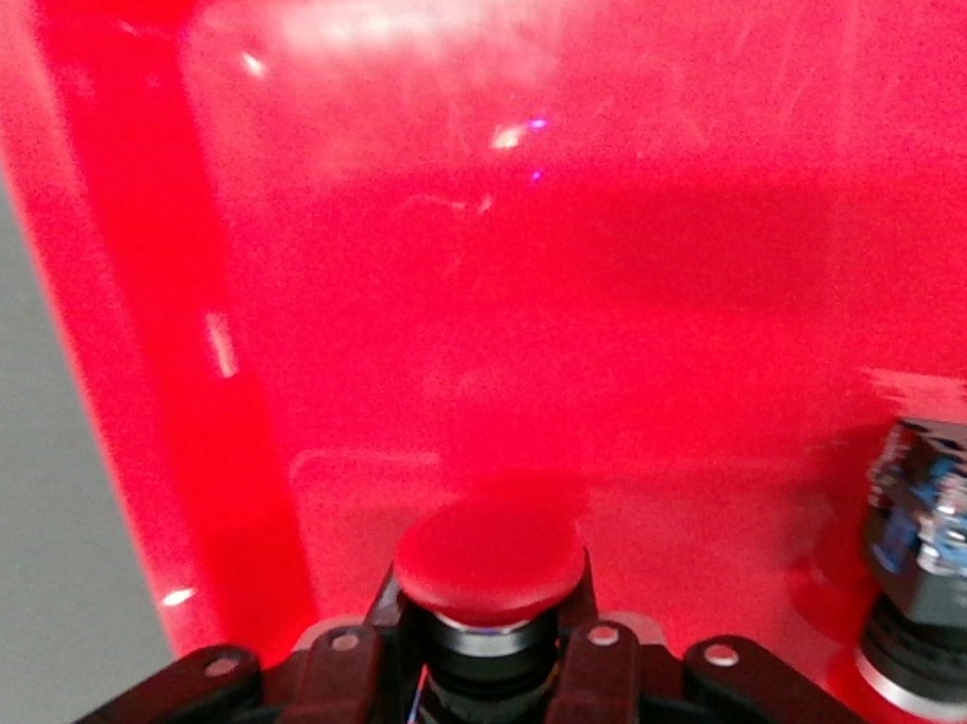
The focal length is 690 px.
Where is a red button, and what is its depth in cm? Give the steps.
Location: (489, 562)
Opposite edges: (395, 562), (583, 562)
Span in pixels = 583 - 395 = 188 px
Physical span ≈ 3.6 cm
Distance = focal length × physical span / span in pixels = 690 × 3.6 / 188 = 13.2 cm
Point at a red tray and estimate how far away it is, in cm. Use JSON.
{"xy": [599, 222], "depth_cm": 15.6}
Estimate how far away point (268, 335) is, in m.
0.167
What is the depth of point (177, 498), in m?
0.154
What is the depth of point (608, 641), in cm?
11.7
